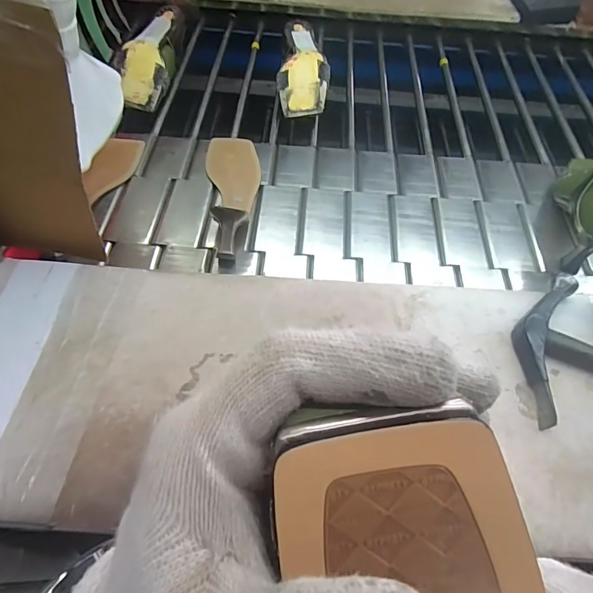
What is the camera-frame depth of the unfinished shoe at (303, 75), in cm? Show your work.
Edges: (305, 21), (289, 118)
Real size across the line of sight ≈ 17.2 cm
Size in the image = √((305 − 289)² + (118 − 21)²) = 98 px
Focal length ≈ 410 px
Distance = focal length × real size / size in the image = 410 × 17.2 / 98 = 72.0 cm
